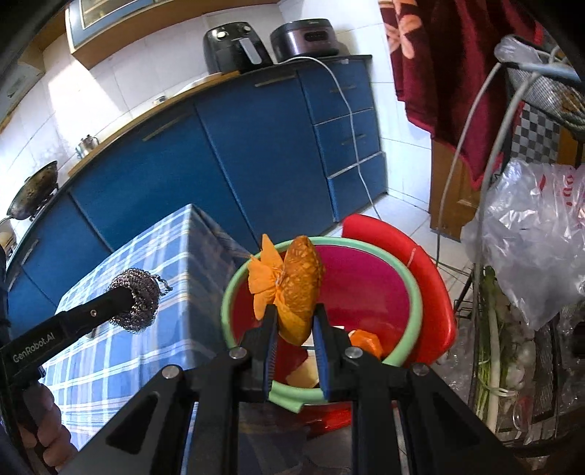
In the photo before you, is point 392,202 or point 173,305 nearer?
point 173,305

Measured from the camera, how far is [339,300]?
410 mm

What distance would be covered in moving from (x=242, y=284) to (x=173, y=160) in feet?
1.620

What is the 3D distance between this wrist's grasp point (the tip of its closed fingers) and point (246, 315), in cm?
19.4

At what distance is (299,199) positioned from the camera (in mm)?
884

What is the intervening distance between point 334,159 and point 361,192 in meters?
0.257

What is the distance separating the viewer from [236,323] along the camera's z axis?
0.887ft

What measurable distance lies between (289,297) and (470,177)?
0.808 meters

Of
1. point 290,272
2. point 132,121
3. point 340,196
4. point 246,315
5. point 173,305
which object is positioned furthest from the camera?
point 340,196

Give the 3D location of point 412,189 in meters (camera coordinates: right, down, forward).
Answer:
(0.618, -0.331, 1.016)

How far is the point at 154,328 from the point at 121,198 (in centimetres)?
51.9

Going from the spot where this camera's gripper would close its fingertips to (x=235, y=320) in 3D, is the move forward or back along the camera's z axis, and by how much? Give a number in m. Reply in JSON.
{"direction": "forward", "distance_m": 0.141}

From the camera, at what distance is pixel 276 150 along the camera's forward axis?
726 millimetres

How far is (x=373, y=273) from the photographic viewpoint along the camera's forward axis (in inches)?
12.89

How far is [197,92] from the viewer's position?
1.565 ft

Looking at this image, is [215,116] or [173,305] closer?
[173,305]

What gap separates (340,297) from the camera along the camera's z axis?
403 millimetres

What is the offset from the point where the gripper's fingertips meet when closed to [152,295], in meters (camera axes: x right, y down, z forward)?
(-0.114, -0.003, 0.022)

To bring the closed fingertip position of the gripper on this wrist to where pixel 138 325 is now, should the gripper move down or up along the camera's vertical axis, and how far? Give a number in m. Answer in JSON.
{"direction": "down", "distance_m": 0.020}

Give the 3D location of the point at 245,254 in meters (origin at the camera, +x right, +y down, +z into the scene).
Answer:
(-0.123, 0.004, 0.566)

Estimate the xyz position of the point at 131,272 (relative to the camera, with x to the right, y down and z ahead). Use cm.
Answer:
(-13.4, 1.6, 15.0)

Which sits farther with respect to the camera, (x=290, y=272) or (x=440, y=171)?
(x=440, y=171)

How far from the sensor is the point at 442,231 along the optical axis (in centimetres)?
83.4

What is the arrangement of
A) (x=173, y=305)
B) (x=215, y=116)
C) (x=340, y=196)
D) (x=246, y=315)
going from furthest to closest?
(x=340, y=196) → (x=215, y=116) → (x=246, y=315) → (x=173, y=305)

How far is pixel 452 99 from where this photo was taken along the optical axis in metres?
0.428

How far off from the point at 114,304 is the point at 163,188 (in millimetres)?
576

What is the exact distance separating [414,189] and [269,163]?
0.754m
